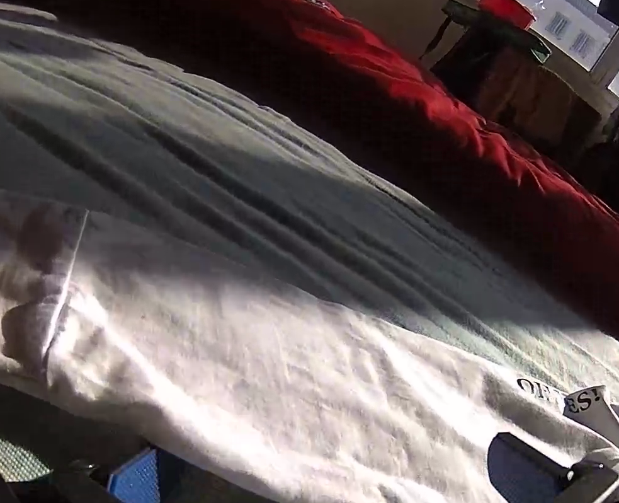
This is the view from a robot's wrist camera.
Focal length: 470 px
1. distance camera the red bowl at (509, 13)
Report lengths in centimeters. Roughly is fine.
148
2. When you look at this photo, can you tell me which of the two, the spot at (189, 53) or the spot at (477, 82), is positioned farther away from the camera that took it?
spot at (477, 82)
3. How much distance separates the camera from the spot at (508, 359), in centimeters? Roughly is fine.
30
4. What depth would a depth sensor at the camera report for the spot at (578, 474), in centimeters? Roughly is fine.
8
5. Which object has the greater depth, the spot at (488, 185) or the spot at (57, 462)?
spot at (488, 185)
